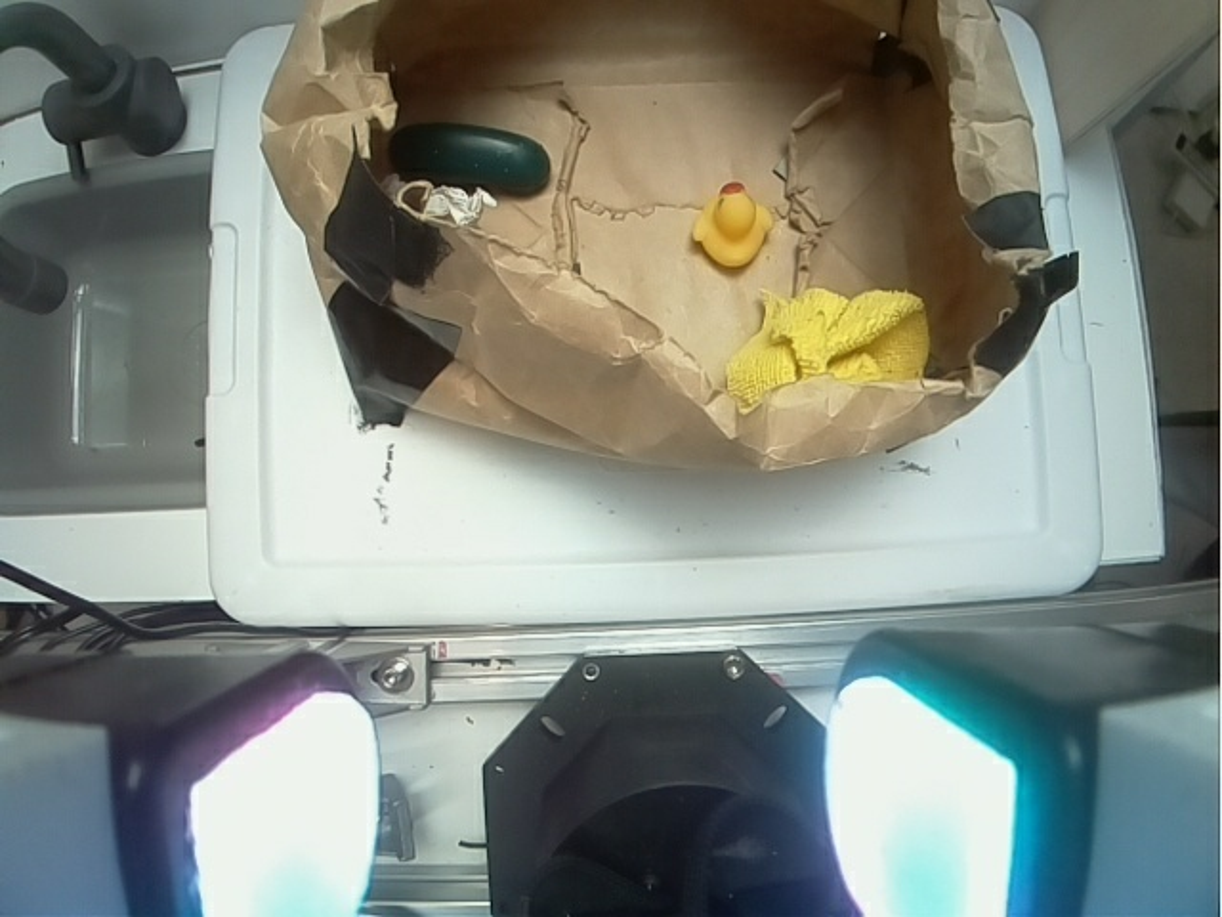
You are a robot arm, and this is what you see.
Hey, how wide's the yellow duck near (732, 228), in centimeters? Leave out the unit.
2.9
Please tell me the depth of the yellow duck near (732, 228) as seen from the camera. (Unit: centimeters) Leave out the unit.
27.6
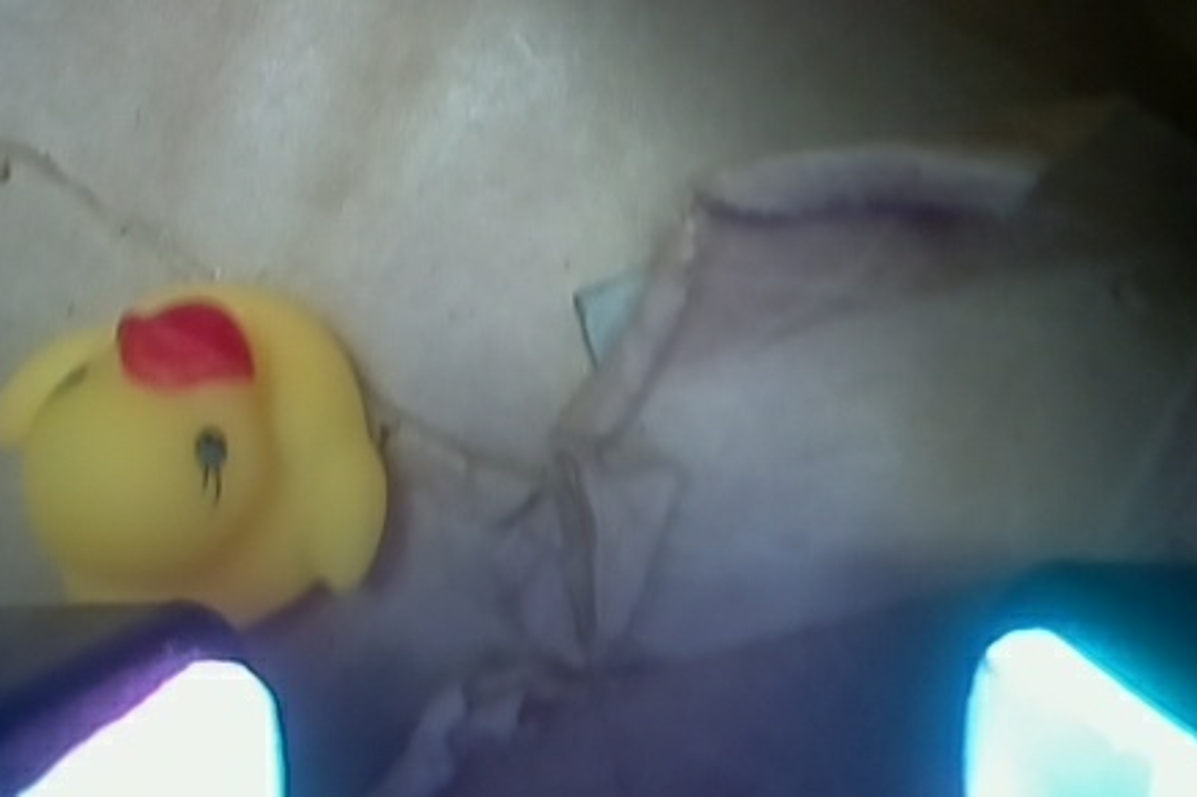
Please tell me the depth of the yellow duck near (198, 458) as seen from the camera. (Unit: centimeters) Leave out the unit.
6.9
